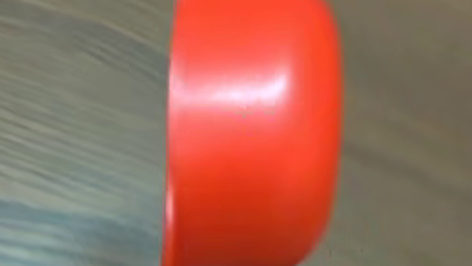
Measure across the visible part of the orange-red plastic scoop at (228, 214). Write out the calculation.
Actual size: about 2.8 cm
Edge pixels: (165, 211), (327, 221)
Size in pixels = sqrt((327 - 165)^2 + (221 - 211)^2) = 162 px
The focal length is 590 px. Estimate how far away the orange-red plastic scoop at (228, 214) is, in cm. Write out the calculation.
Distance = focal length * actual size / size in pixels = 590 * 2.8 / 162 = 10.2 cm
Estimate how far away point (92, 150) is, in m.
0.296
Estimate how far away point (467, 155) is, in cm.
34.5
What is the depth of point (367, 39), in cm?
35.5
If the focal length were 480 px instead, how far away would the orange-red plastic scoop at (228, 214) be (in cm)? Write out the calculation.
Distance = focal length * actual size / size in pixels = 480 * 2.8 / 162 = 8.3 cm
